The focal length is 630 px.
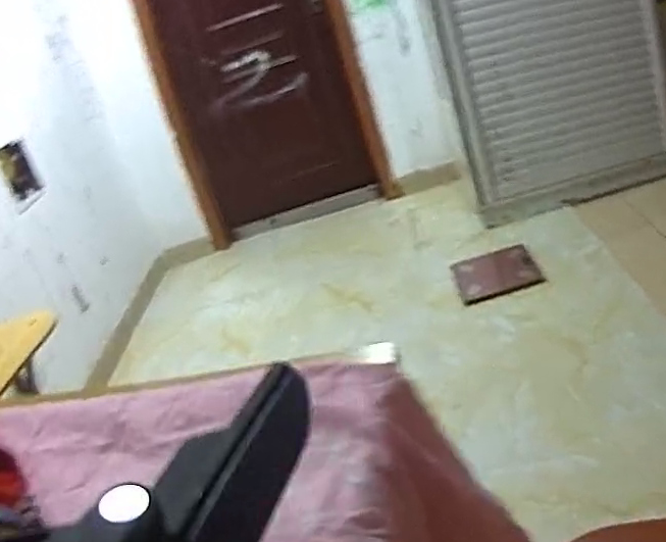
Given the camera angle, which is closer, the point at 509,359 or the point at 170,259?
the point at 509,359

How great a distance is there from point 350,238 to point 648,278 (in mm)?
1268

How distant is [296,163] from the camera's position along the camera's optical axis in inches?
112.03

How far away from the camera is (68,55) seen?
8.044 feet

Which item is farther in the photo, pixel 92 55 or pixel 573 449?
pixel 92 55

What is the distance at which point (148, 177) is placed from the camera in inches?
111.93

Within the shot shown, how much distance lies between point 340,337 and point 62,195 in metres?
1.203

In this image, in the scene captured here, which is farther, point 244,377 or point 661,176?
point 661,176

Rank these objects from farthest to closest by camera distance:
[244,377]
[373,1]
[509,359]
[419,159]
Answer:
[419,159], [373,1], [509,359], [244,377]

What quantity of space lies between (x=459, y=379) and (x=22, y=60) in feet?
6.269

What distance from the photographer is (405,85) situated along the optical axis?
103.45 inches

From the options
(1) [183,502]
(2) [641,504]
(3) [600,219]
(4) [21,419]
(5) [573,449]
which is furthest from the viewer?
(3) [600,219]

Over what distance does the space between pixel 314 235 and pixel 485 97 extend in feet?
3.358

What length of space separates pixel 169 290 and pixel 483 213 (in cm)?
142.6

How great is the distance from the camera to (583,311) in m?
1.593

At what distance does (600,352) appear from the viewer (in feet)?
4.675

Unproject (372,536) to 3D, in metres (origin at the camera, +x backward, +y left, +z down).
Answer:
(-0.272, -0.012, 0.121)

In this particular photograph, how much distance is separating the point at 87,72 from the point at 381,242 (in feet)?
5.061

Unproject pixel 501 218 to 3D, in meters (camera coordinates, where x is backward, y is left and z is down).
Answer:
(-2.223, -0.610, -0.189)

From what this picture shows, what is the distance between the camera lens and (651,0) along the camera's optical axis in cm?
183.5

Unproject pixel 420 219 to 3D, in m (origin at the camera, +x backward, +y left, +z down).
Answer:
(-2.494, -0.350, -0.204)

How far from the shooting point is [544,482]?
115.5 centimetres

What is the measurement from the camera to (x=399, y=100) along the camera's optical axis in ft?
8.739
